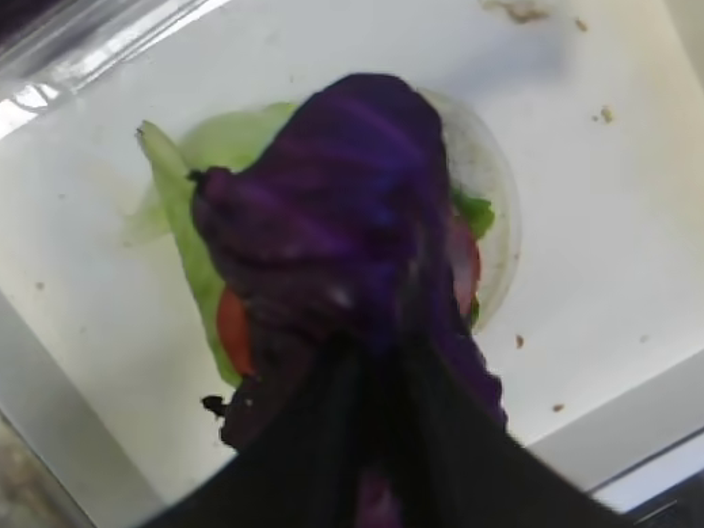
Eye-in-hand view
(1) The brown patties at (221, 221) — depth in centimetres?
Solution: This photo doesn't show any brown patties.
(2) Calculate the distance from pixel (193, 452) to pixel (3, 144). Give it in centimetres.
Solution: Approximately 12.0 centimetres
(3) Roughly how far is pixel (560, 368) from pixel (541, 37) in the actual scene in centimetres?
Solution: Approximately 11.7 centimetres
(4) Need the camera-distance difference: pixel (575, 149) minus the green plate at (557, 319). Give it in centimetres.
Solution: I don't see a green plate.
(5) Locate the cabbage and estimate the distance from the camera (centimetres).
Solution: (334, 219), 11.4 centimetres
